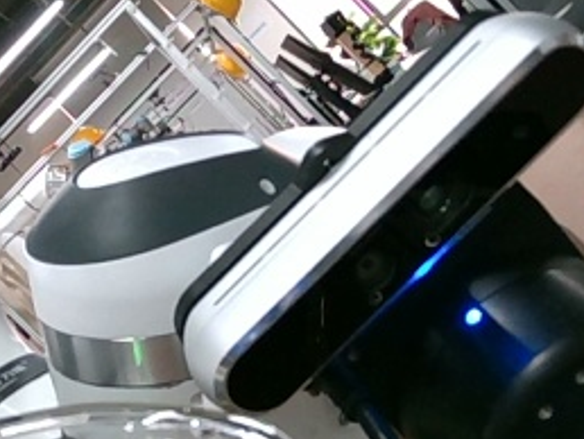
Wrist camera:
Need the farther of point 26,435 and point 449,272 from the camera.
Point 449,272
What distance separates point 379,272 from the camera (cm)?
About 19.4 centimetres
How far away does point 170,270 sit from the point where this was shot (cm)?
About 26.8 centimetres
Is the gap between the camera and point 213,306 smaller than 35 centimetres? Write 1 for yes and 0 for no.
1
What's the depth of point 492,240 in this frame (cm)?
About 22.8 centimetres
